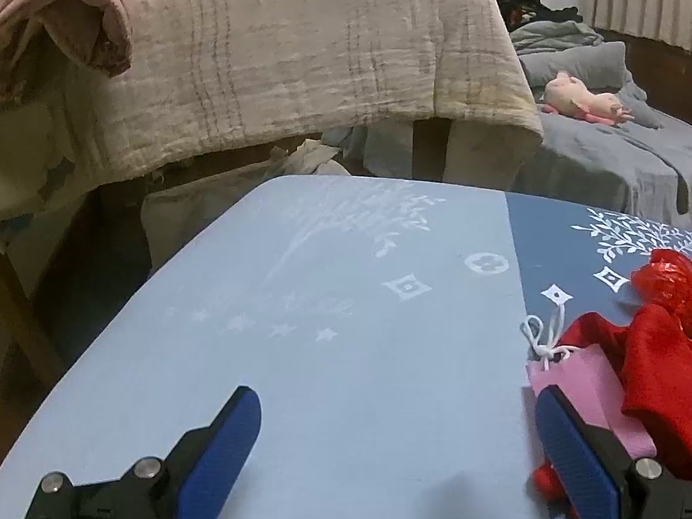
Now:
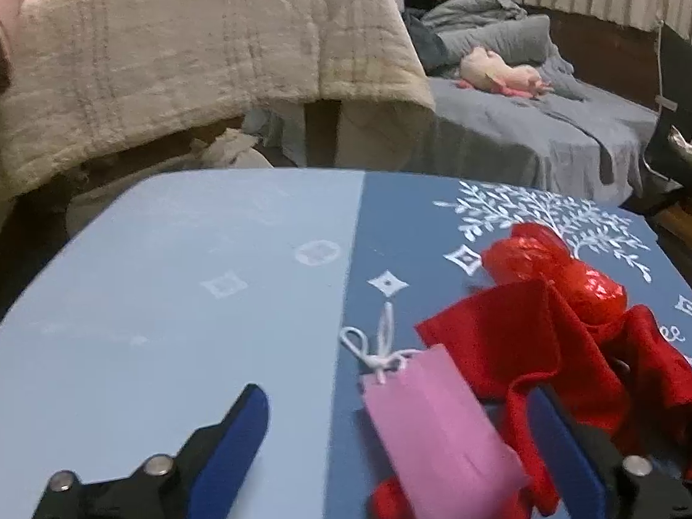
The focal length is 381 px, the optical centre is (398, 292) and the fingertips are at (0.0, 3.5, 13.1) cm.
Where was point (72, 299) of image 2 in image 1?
[224, 291]
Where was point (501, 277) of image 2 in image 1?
[649, 296]
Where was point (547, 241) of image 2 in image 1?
[684, 266]
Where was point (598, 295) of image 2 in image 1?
out of view
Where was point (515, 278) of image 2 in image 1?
[661, 298]
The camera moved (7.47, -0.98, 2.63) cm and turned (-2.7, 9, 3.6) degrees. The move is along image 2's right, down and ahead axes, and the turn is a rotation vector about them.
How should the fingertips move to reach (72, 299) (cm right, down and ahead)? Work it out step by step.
Same point in image 1: (224, 291)
Lens distortion: too large to triangulate
Depth: about 19.7 cm
Right of the camera: about -23.4 cm
Down from the camera: about 0.5 cm
Offset = (right, down, depth) - fingertips = (-23.4, 0.5, 19.7) - (0.0, 3.5, 13.1) = (-23.4, -3.0, 6.6) cm
Between the fingers? no
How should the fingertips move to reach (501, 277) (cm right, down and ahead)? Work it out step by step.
Same point in image 1: (649, 296)
Lens distortion: too large to triangulate
Depth: about 21.5 cm
Right of the camera: about 6.0 cm
Down from the camera: about -0.9 cm
Offset = (right, down, depth) - fingertips = (6.0, -0.9, 21.5) - (0.0, 3.5, 13.1) = (6.0, -4.4, 8.4) cm
Between the fingers? no
